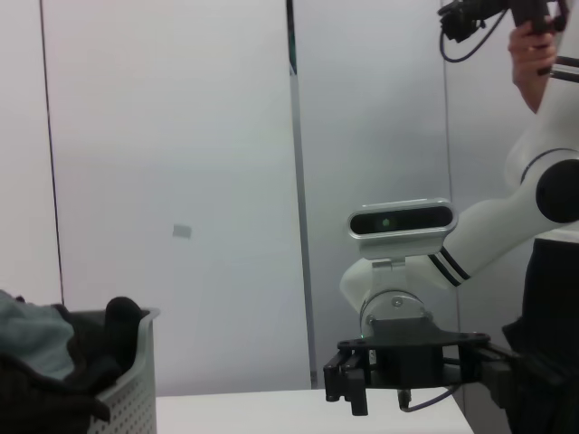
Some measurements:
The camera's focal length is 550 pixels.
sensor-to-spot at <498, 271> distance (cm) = 136.3
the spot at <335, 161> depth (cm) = 135.9
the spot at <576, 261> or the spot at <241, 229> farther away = spot at <241, 229>
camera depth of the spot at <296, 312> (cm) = 90.6
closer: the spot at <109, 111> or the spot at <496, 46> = spot at <109, 111>
